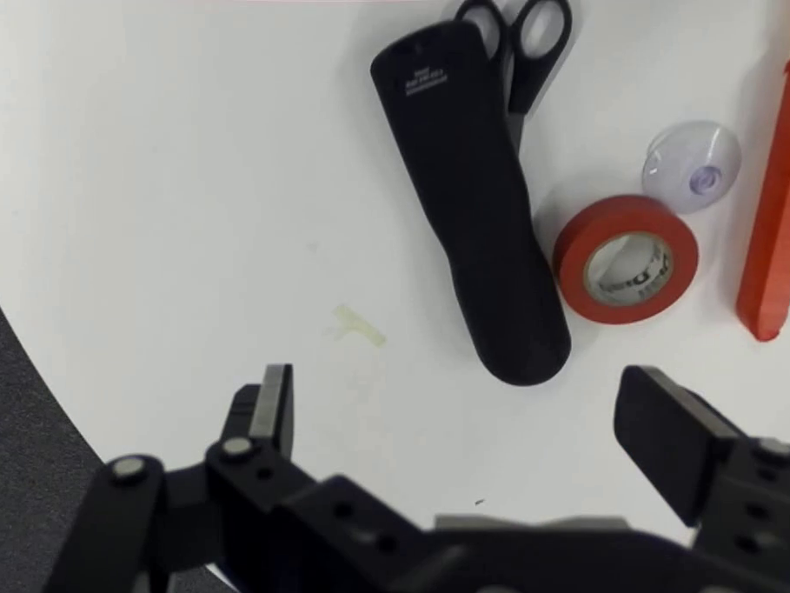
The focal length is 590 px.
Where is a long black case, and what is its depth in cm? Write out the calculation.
Location: (474, 200)
Edges: (430, 225), (526, 188)
Apparent span = √((526 − 430)² + (225 − 188)²) = 103 px
Physical span ≈ 4.7 cm
Distance from the camera = focal length × physical span ÷ apparent span = 590 × 4.7 ÷ 103 = 26.9 cm
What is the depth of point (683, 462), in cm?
12.8
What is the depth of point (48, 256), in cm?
34.5
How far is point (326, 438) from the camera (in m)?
0.40
